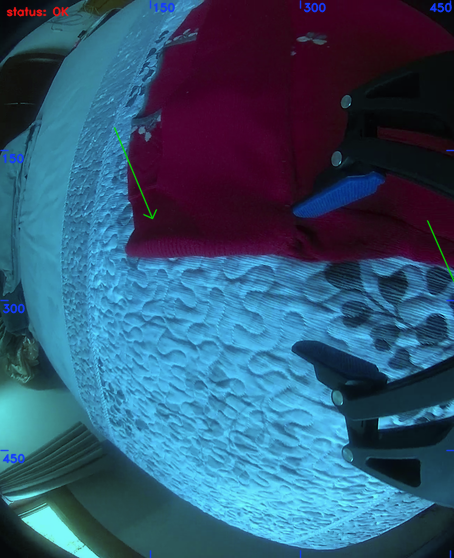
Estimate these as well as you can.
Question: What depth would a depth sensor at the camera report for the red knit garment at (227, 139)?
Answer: ~0.13 meters

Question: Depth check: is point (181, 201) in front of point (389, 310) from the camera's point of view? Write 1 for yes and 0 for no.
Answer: 0

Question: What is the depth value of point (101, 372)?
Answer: ~0.31 meters

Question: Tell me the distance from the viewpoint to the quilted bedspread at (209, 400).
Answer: ~0.19 meters

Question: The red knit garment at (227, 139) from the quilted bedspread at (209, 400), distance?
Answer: ~0.24 meters

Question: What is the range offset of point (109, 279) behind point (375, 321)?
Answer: ~0.13 meters

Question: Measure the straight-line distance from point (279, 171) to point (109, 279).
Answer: ~0.24 meters

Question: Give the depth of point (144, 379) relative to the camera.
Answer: ~0.24 meters

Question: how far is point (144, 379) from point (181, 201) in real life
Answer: ~0.22 meters

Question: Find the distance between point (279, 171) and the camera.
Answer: ~0.13 meters

